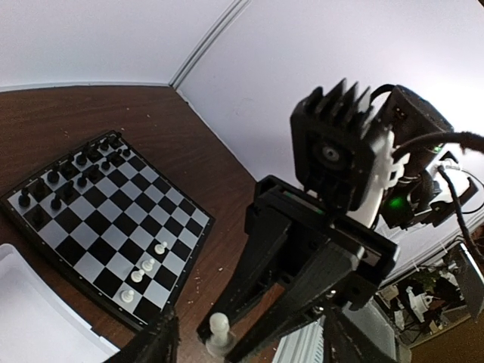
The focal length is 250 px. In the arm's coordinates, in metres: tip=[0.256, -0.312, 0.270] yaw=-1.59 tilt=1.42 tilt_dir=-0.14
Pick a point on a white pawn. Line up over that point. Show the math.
White pawn: at (221, 343)
Spot straight below the gripper: (224, 333)
Offset right in the picture ~ 0.000 m
Offset up in the picture ~ -0.004 m
Picture right, in the arm's axes = (cos(yaw), sin(yaw)) = (cos(-1.59), sin(-1.59)) = (-0.019, -1.000)
Picture up, in the arm's axes = (-sin(yaw), cos(yaw)) = (1.000, -0.019)
Move = offset right * picture right + offset up * picture up = 0.000 * (-0.019, -1.000) + (-0.004) * (1.000, -0.019) = (-0.004, 0.000) m
New position = tip + move = (0.256, -0.312) + (-0.004, 0.000) = (0.252, -0.312) m
Length of the move = sqrt((-0.004)**2 + 0.000**2) = 0.004 m
Already lined up (within 0.02 m)? 0.004 < 0.02, so yes
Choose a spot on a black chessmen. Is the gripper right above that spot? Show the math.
Black chessmen: at (53, 177)
Spot straight below the gripper: (224, 333)
Offset right in the picture ~ -0.185 m
Offset up in the picture ~ 0.199 m
Picture right, in the arm's axes = (cos(yaw), sin(yaw)) = (cos(-1.59), sin(-1.59)) = (-0.019, -1.000)
Picture up, in the arm's axes = (-sin(yaw), cos(yaw)) = (1.000, -0.019)
Move = offset right * picture right + offset up * picture up = -0.185 * (-0.019, -1.000) + 0.199 * (1.000, -0.019) = (0.203, 0.181) m
New position = tip + move = (0.256, -0.312) + (0.203, 0.181) = (0.459, -0.131) m
Length of the move = sqrt(0.203**2 + 0.181**2) = 0.272 m
Lined up (within 0.02 m)? 0.272 >= 0.02, so no
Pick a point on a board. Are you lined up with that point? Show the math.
Board: at (104, 228)
Spot straight below the gripper: (224, 333)
Offset right in the picture ~ -0.077 m
Offset up in the picture ~ 0.181 m
Picture right, in the arm's axes = (cos(yaw), sin(yaw)) = (cos(-1.59), sin(-1.59)) = (-0.019, -1.000)
Picture up, in the arm's axes = (-sin(yaw), cos(yaw)) = (1.000, -0.019)
Move = offset right * picture right + offset up * picture up = -0.077 * (-0.019, -1.000) + 0.181 * (1.000, -0.019) = (0.182, 0.074) m
New position = tip + move = (0.256, -0.312) + (0.182, 0.074) = (0.438, -0.238) m
Length of the move = sqrt(0.182**2 + 0.074**2) = 0.196 m
Lined up (within 0.02 m)? 0.196 >= 0.02, so no
